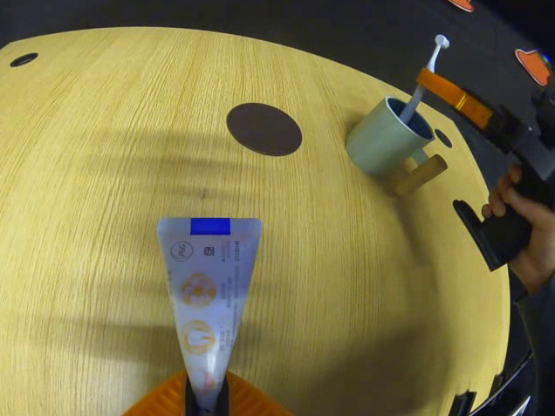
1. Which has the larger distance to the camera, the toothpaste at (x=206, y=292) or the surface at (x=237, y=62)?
the surface at (x=237, y=62)
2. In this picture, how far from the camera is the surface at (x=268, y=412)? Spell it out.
eight centimetres
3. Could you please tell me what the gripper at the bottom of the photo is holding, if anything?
It appears to be holding a white tube with orange designs and a blue band at its end.
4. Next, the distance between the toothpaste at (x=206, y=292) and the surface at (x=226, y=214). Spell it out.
fourteen centimetres
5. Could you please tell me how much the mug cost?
I'm sorry, but I can't tell the mug's price from this photo.
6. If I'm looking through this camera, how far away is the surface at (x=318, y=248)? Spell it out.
twenty-five centimetres
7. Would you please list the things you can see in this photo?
I can see a wooden table with a dark round spot, a white tube, a pale green mug with a toothbrush in it, a tan cylindrical object by the mug, orange gripper fingers, and a person's hand holding a black device with an orange tip.
